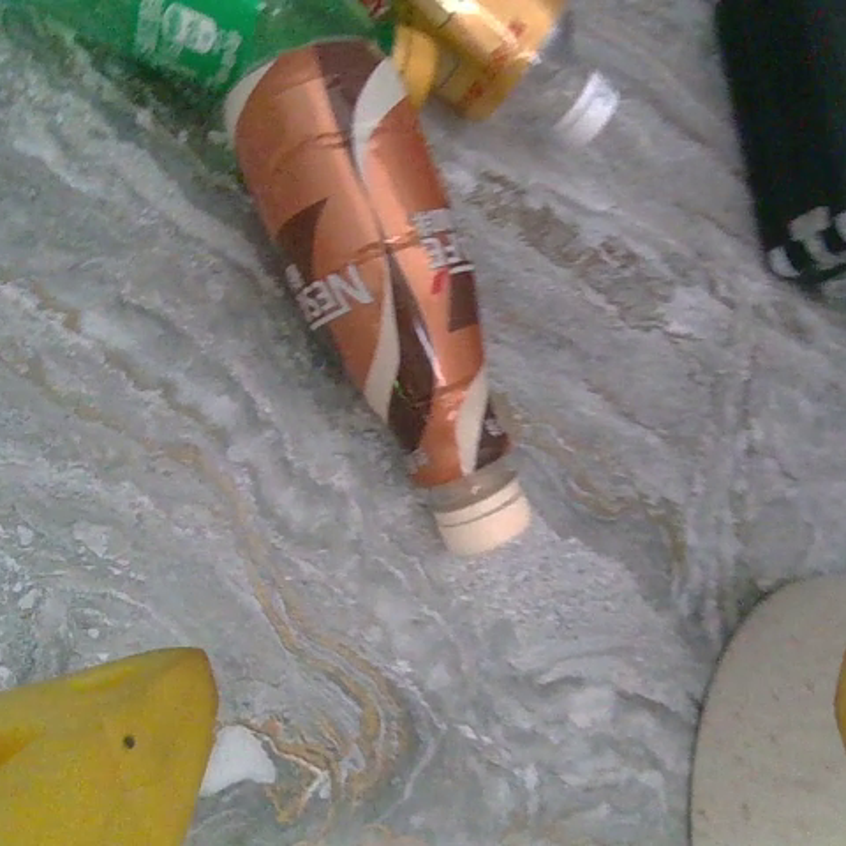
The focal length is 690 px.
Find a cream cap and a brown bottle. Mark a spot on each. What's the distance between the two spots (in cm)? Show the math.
Cream cap: at (478, 527), depth ≈ 23.0 cm
Brown bottle: at (321, 122), depth ≈ 19.7 cm
Offset across the image ≈ 12.8 cm
Depth offset = 23.0 - 19.7 = 3.3 cm
Distance = sqrt(offset across the image^2 + depth offset^2) = sqrt(12.8^2 + 3.3^2) = 13.2 cm
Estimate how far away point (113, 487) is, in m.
0.198
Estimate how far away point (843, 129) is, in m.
0.377
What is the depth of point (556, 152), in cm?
33.7
